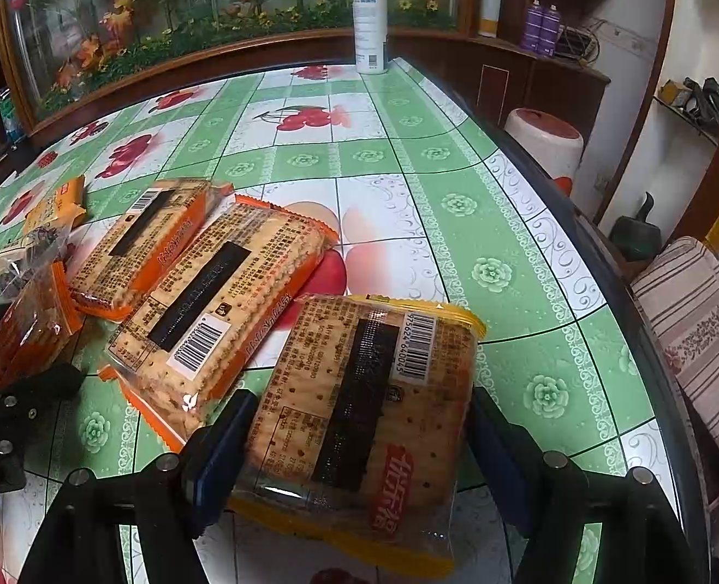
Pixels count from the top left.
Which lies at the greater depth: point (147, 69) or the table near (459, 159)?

point (147, 69)

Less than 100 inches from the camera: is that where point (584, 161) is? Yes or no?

yes

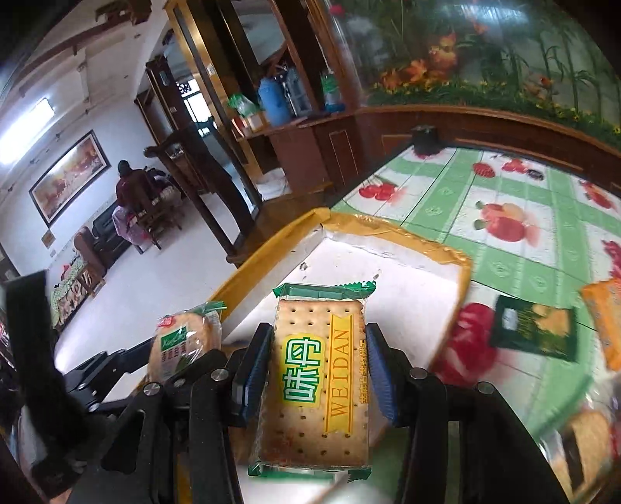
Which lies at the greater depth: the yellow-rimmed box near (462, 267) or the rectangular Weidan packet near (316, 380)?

yellow-rimmed box

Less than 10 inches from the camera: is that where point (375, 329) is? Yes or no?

yes

